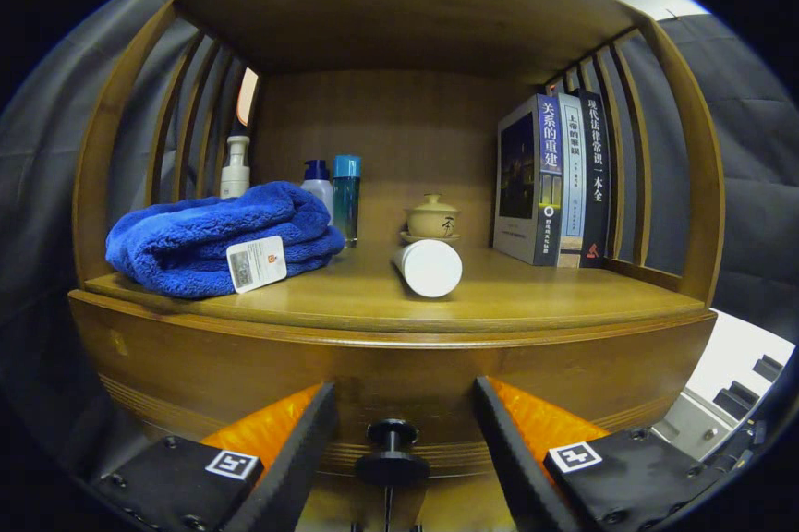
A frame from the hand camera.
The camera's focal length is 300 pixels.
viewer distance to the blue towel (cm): 12.9
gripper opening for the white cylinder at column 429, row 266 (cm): 3.8
